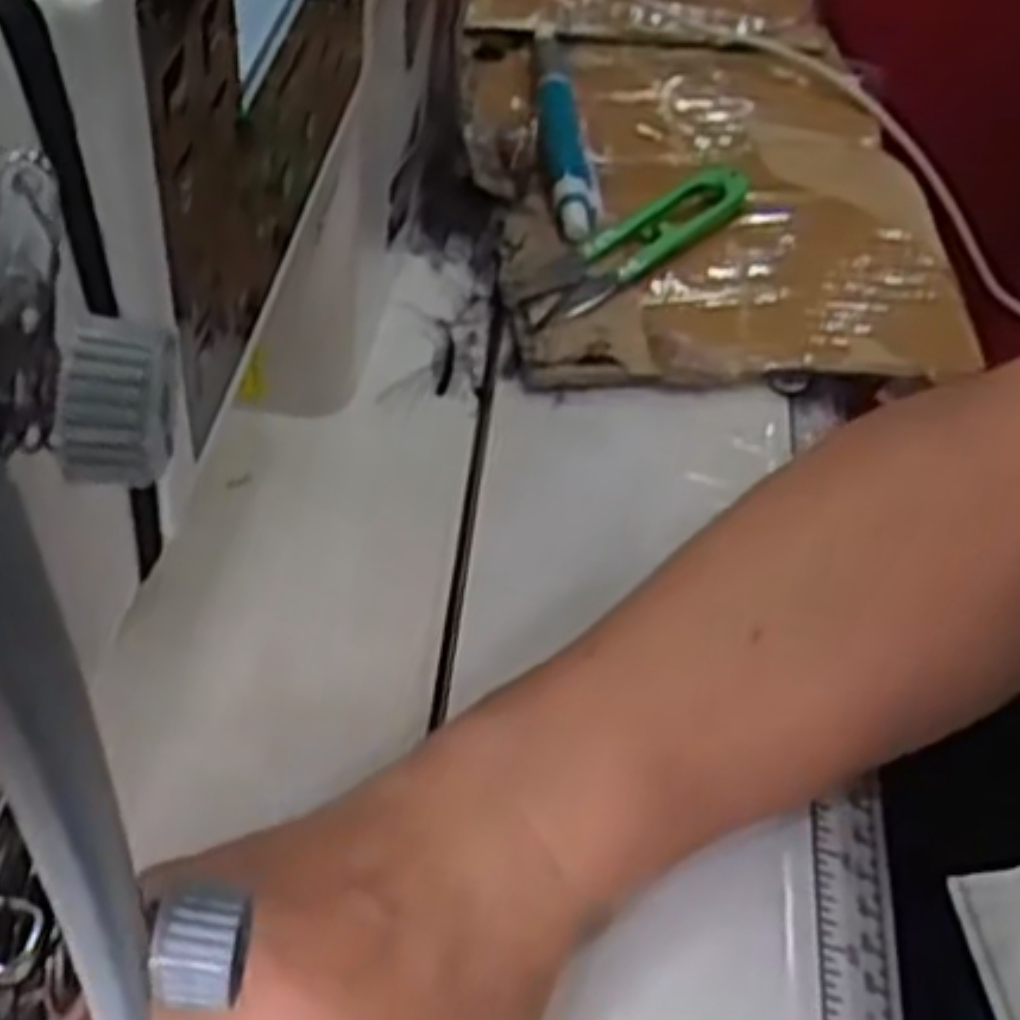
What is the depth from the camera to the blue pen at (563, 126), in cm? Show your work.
Edge pixels: (536, 37), (587, 241)
Real size across the view ≈ 7.5 cm
Apparent size = √((587 - 536)² + (241 - 37)²) = 210 px
Focal length ≈ 1440 px
Depth = focal length · real size / apparent size = 1440 · 7.5 / 210 = 51.4 cm
